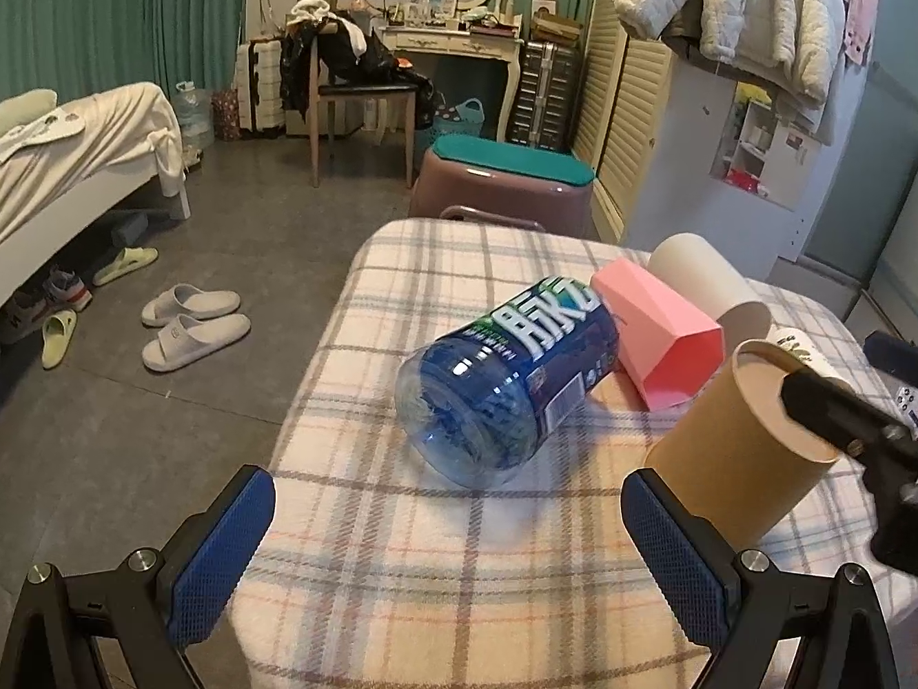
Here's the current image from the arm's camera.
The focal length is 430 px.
Query: After a horizontal flip of the image, would the brown paper cup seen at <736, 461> sit on the right side of the blue-labelled plastic bottle seen at <483, 396>?
Result: No.
Query: Right or left: which direction should I push the brown paper cup to close its gap with the photo's centre line?
Result: Left.
